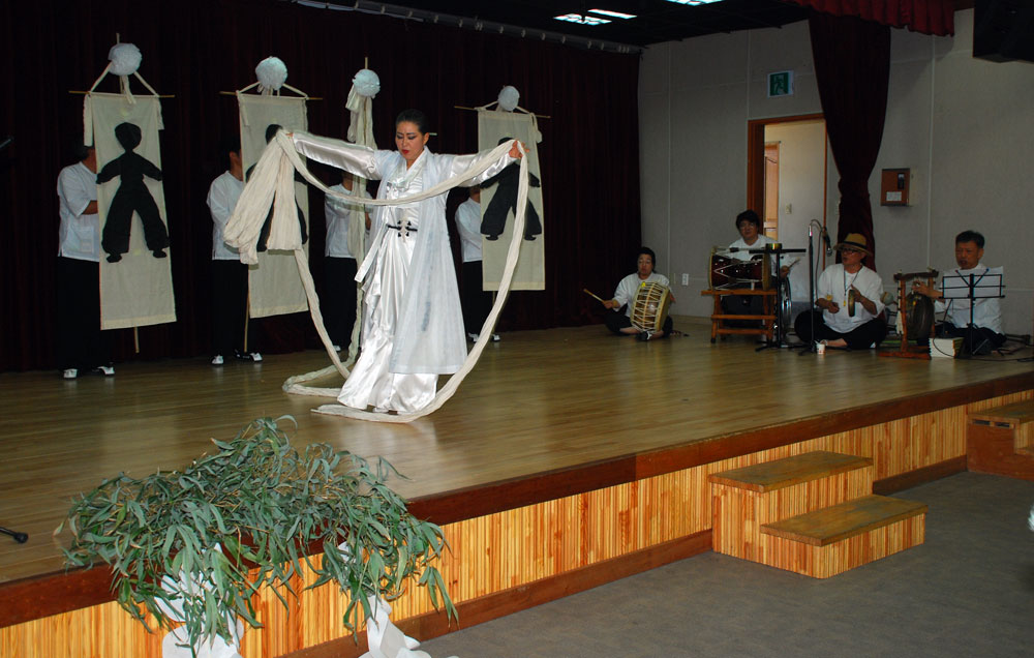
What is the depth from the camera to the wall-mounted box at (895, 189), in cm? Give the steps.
Edges: (895, 168), (895, 206)
True span parallel to the image plane ≈ 33.2 cm
Apparent span = 206 - 168 = 38 px
Focal length ≈ 990 px
Distance from the camera = focal length × true span / apparent span = 990 × 33.2 / 38 = 864.9 cm
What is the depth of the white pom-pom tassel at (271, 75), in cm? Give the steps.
Edges: (272, 56), (272, 90)
True span parallel to the image plane ≈ 23.4 cm
Apparent span = 90 - 56 = 34 px
Distance from the camera = focal length × true span / apparent span = 990 × 23.4 / 34 = 681.4 cm
